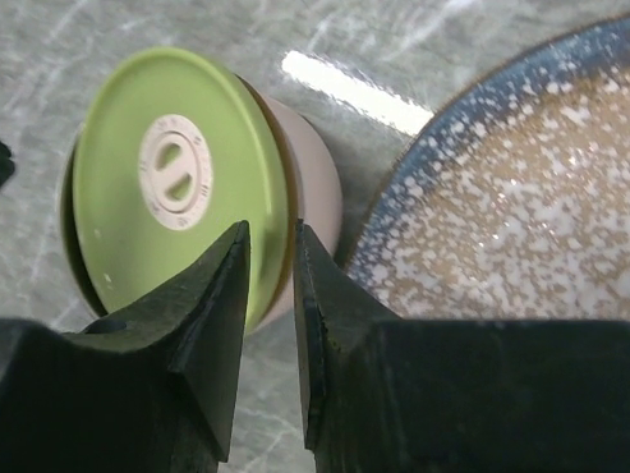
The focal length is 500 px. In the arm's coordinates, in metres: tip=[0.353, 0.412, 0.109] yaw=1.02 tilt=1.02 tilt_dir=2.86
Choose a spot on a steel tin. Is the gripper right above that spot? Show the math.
Steel tin: at (311, 180)
Spot straight below the gripper: (277, 235)
Offset right in the image ≈ -0.003 m
Offset up in the image ≈ 0.020 m
Image right, in the arm's axes = (cos(yaw), sin(yaw)) = (cos(1.02), sin(1.02)) = (0.523, 0.852)
Image up, in the arm's axes = (-sin(yaw), cos(yaw)) = (-0.852, 0.523)
Move = offset right · image right + offset up · image up = -0.003 · (0.523, 0.852) + 0.020 · (-0.852, 0.523) = (-0.019, 0.008) m
Goal = tip + move = (0.353, 0.412) + (-0.019, 0.008) = (0.334, 0.420) m
Distance to move = √((-0.019)² + 0.008²) = 0.021 m
Lined up (within 0.02 m)? 0.021 ≥ 0.02, so no
